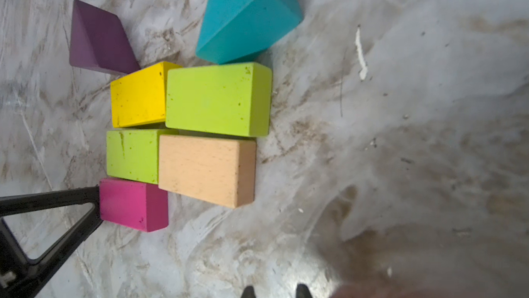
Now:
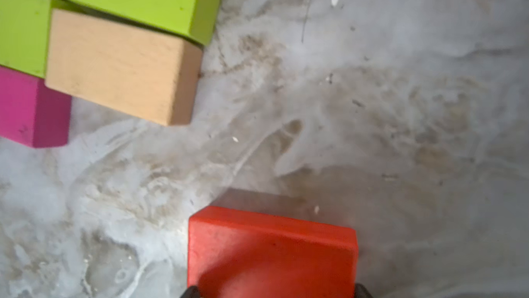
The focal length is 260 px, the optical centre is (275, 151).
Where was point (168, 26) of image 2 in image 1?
[233, 132]
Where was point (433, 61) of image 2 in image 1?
[478, 105]
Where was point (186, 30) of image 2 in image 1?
[247, 133]
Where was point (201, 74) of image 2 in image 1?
[265, 160]
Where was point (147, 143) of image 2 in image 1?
[234, 222]
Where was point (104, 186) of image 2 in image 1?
[208, 261]
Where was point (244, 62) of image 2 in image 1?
[297, 143]
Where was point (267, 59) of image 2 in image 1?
[315, 137]
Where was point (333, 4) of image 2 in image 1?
[362, 78]
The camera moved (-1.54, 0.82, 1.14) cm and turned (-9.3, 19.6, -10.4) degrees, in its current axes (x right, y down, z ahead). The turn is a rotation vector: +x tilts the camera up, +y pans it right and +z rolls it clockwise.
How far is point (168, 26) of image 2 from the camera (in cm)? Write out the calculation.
In image 1: (233, 132)
Lens distortion: small, but non-square pixels can throw off triangulation
Depth by eye ≈ 8.9 cm
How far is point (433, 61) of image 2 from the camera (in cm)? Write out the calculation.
In image 1: (478, 105)
Lens distortion: small, but non-square pixels can throw off triangulation
Depth by eye ≈ 8.4 cm
